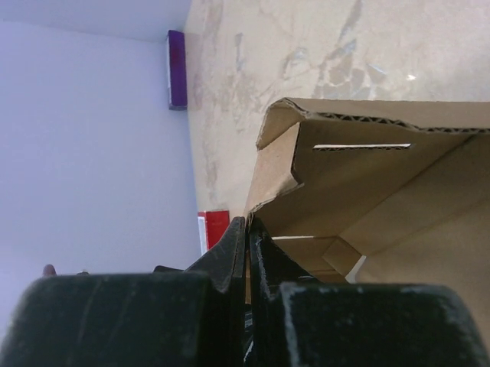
Prompt: What's the approach distance from the fingertips to the box located at (x=409, y=204) (meters)?
Response: 0.018 m

Prompt: On which side, left or right, of the fingers is the box located at (x=409, y=204)?
Response: Right

